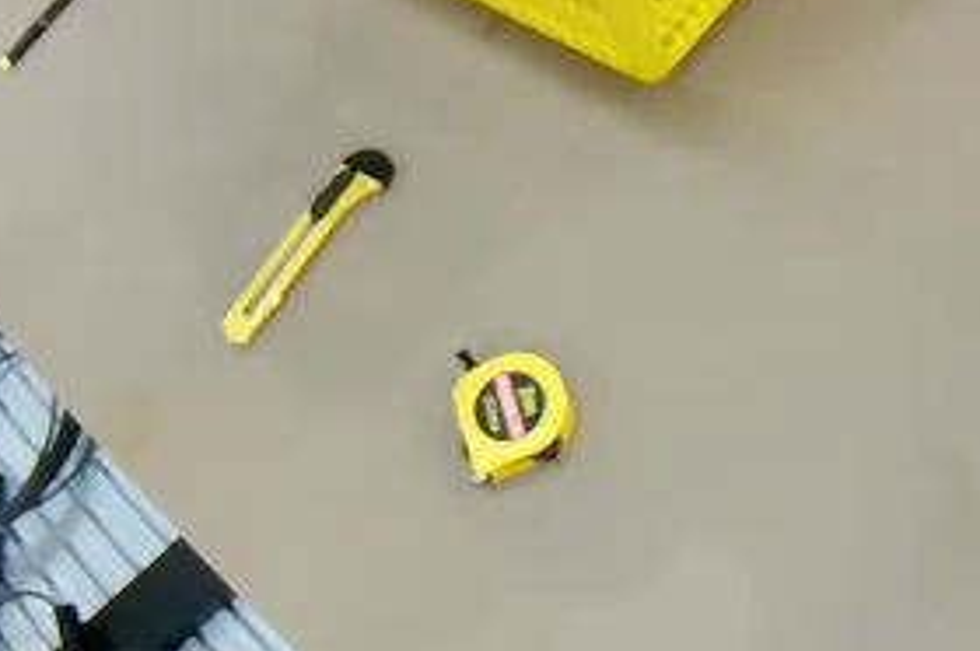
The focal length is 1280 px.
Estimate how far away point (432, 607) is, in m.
0.632
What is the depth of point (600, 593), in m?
0.616
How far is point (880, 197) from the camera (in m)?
0.677
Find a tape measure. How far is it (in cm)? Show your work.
Position in the image: (512, 400)
Opposite edges: (514, 355), (514, 477)
Size in pixels = 477 − 355 = 122 px
True size ≈ 6.4 cm
Distance = focal length × true size / size in pixels = 1280 × 6.4 / 122 = 67.1 cm
